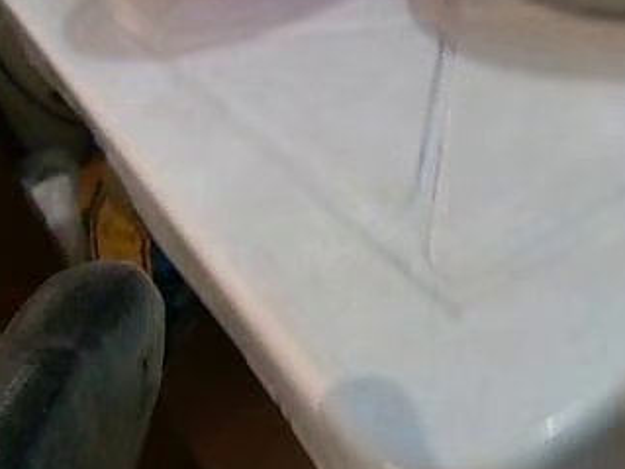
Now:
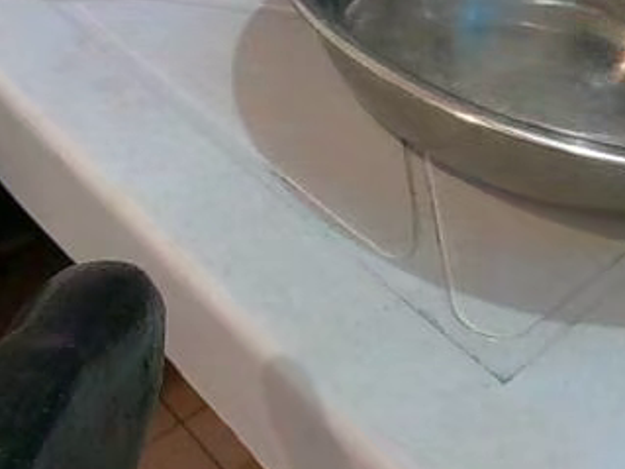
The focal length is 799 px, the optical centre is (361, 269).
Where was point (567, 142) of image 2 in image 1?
moved
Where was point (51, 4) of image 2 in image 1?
[165, 63]
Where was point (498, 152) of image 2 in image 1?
moved
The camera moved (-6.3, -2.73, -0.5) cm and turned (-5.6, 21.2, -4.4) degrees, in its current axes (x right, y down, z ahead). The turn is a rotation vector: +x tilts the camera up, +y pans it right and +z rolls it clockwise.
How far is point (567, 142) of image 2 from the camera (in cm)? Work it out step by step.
Match in image 1: it moved, so can't triangulate
Depth by eye ≈ 15.4 cm
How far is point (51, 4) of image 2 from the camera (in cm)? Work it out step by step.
Match in image 1: (165, 63)
Lens distortion: small
Without the rotation = (165, 63) rotated by (5.6, -21.2, 4.4) degrees = (-187, -102)
Parallax in x = -187 − 51 = -238 px
Pixels from centre = -187 − 361 = -548 px
Depth = (focal length × move right − pixels from centre × move ahead) ÷ parallax = (799 × (-6.3) − (-548) × (-0.5)) ÷ (-238) = (-5033.7 − 274) ÷ (-238) = -5307.7 ÷ (-238) = 22.3 cm
